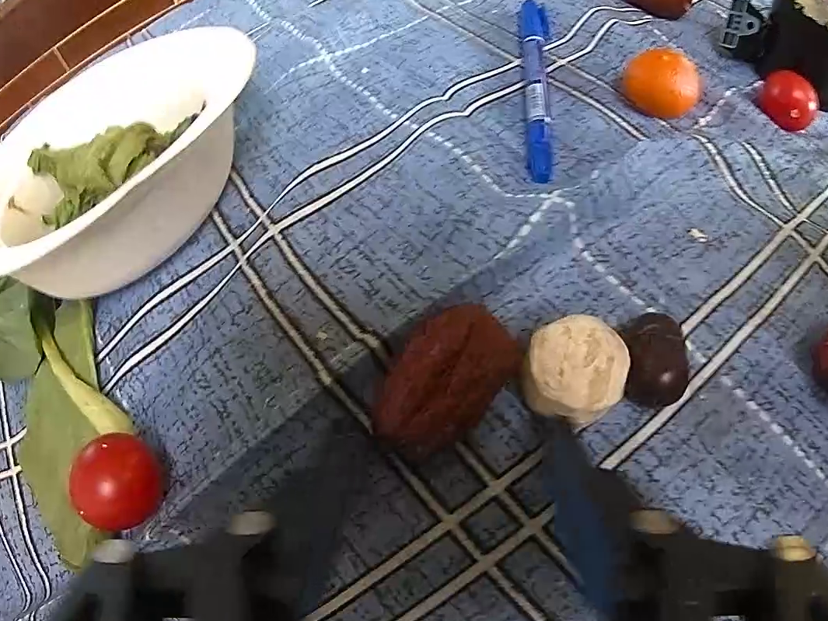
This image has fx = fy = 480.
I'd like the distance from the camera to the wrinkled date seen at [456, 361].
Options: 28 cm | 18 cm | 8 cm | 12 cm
12 cm

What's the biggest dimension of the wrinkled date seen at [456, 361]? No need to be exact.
4 cm

